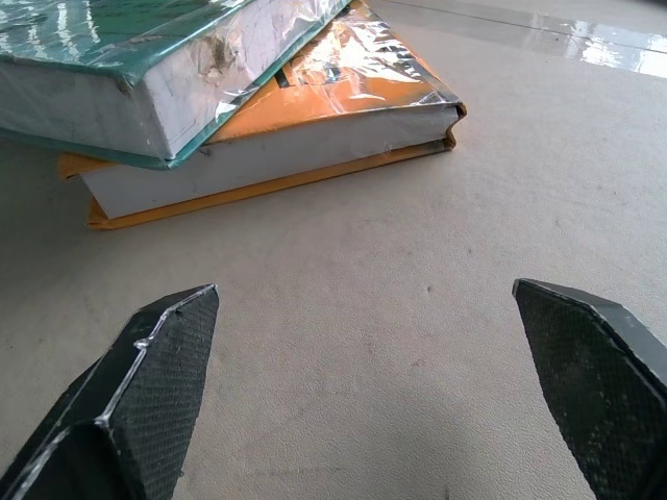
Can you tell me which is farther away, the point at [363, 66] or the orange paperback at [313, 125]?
The point at [363, 66] sits farther back.

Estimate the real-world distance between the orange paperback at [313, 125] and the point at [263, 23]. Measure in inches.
Roughly 2.0 in.

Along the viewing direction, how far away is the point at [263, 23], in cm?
About 16.8 cm from the camera.

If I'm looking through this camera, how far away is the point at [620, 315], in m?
About 0.071 m from the camera.

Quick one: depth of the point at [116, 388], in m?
Roughly 0.060 m from the viewpoint.

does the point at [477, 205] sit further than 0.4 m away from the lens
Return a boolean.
false

